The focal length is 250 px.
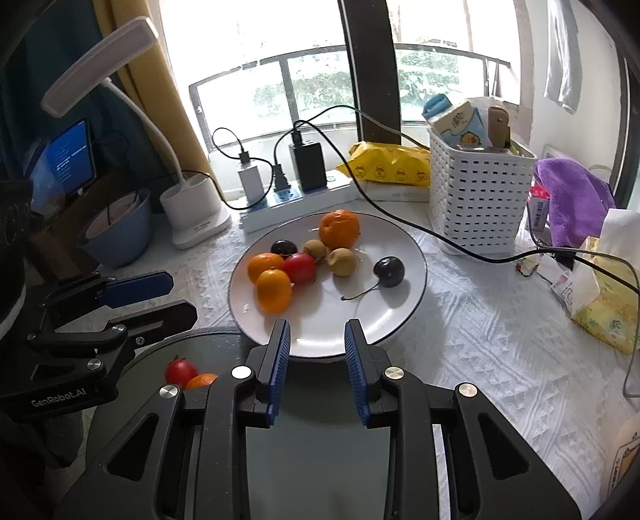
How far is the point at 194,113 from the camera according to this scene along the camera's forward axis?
1503 millimetres

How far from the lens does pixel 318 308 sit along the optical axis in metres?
0.213

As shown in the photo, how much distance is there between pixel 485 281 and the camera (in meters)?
0.200

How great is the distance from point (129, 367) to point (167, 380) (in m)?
0.087

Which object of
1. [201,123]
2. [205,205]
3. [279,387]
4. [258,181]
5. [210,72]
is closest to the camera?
[279,387]

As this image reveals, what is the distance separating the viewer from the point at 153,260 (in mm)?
327

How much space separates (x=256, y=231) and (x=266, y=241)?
78 millimetres

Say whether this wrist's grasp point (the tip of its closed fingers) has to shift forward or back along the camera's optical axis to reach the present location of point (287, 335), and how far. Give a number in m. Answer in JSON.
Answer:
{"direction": "back", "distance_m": 0.019}

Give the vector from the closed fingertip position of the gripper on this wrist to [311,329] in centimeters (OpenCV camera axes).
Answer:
(-0.5, 1.9, 6.9)

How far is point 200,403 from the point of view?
2.56 inches

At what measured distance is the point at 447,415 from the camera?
0.198 feet

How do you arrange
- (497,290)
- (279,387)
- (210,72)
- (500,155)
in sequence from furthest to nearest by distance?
1. (210,72)
2. (497,290)
3. (500,155)
4. (279,387)

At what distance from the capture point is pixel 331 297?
0.219 m

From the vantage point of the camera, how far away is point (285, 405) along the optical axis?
15.6cm

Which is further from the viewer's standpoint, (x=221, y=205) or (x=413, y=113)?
(x=413, y=113)

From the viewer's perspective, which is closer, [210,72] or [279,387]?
[279,387]

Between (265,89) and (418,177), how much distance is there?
1.723 metres

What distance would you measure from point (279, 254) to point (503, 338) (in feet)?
0.746

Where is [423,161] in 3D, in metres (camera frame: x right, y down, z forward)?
(0.141, -0.132, 0.284)

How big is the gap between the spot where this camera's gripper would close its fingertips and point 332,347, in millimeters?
57

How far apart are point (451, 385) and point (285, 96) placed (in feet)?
6.306

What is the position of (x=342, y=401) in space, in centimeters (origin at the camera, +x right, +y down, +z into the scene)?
(1.8, 9.9, 15.2)

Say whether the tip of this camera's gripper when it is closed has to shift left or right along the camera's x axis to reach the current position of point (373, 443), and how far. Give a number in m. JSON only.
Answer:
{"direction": "right", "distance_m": 0.036}

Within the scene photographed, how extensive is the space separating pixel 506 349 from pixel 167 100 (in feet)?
1.664

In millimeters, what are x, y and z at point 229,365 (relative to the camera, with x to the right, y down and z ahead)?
(-74, 88, 187)

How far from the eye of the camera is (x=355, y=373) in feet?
0.284
